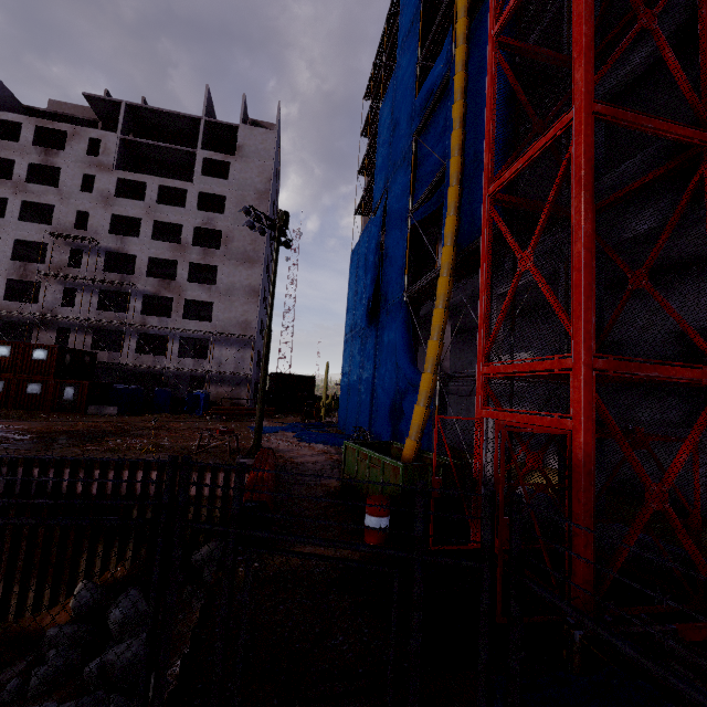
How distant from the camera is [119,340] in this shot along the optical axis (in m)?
41.9

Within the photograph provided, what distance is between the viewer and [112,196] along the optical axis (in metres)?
36.6

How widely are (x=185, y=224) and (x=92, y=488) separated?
32.0 m

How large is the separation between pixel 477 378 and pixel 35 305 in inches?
1699

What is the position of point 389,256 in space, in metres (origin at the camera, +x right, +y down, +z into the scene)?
(1.99, -5.37, 19.64)

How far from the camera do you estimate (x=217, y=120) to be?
3972 centimetres

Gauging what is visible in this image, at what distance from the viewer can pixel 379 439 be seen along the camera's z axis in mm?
18266

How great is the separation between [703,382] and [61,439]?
896 inches

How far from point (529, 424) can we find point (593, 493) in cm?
162

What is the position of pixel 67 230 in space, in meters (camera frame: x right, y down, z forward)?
(-28.68, -12.37, 35.50)

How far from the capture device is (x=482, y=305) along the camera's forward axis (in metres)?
7.72

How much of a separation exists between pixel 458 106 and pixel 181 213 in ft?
115

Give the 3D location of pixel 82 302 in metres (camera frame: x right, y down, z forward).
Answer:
(-26.97, -5.11, 35.16)

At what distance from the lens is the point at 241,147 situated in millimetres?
39844

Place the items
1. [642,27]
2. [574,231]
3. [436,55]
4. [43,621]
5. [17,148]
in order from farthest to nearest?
[17,148], [436,55], [43,621], [642,27], [574,231]

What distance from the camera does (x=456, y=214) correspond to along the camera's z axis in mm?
10969

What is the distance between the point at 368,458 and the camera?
976 centimetres

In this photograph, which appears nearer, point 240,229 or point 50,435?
point 50,435

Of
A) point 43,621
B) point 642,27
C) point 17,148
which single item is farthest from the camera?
point 17,148

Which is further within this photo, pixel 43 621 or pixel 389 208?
pixel 389 208

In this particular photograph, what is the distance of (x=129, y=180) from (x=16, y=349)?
68.8 ft

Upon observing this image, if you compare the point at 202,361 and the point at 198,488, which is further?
the point at 202,361

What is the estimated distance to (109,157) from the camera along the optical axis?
121 ft
